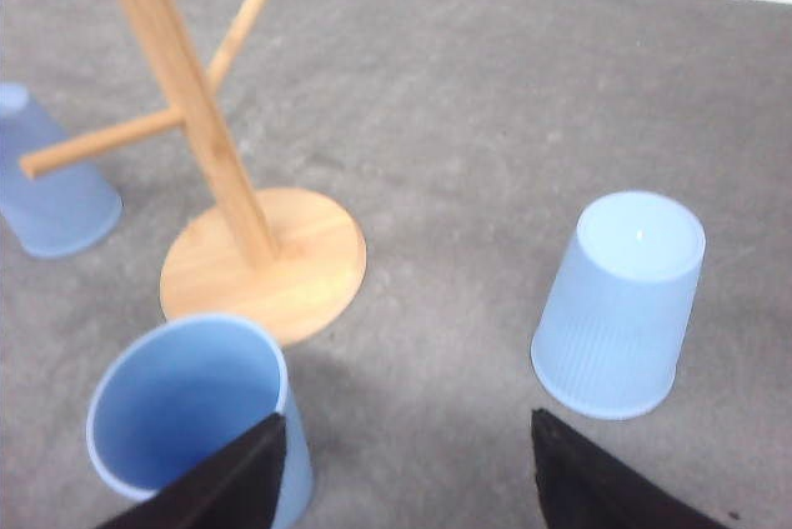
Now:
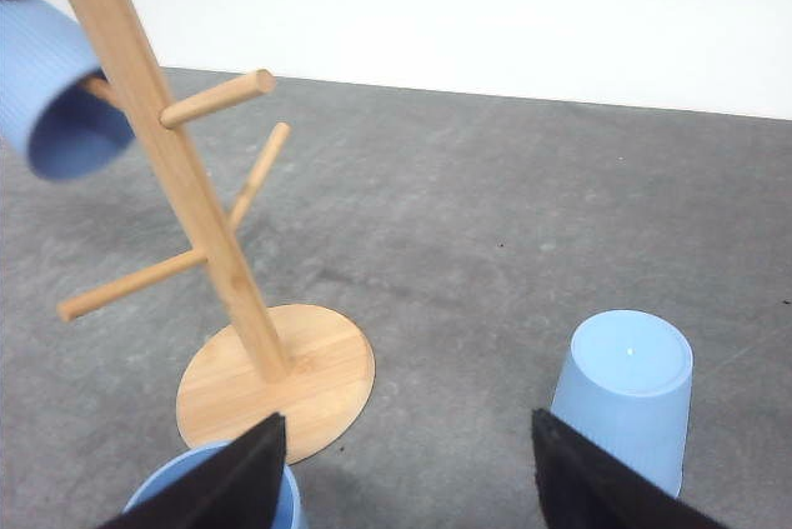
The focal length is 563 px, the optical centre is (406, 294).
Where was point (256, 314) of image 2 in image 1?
[241, 192]
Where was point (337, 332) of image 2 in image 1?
[328, 218]
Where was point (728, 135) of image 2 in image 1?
[754, 24]
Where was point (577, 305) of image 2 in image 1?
[581, 199]
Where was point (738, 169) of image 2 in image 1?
[762, 60]
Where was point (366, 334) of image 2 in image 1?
[358, 222]
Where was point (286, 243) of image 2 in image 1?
[274, 124]
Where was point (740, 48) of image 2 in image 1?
out of view
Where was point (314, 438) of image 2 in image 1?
[303, 325]
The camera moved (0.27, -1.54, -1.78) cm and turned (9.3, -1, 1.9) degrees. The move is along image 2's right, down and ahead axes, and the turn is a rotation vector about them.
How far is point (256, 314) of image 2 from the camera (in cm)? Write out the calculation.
Same point in image 1: (241, 192)
Lens distortion: small
Without the rotation = (241, 192) rotated by (-9.3, 1, -1.9) degrees = (252, 290)
Parallax in y = 290 - 314 = -24 px
Pixels from centre = 290 - 294 = -4 px
Depth = (focal length * move down - pixels from centre * move ahead) / parallax = (563 * (-1.54) - (-4) * (-1.78)) / (-24) = (-867.02 - 7.12) / (-24) = -874.14 / (-24) = 36.4 cm
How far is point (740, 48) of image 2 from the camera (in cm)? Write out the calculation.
Same point in image 1: out of view, so can't triangulate
Depth by eye ~ 58.1 cm
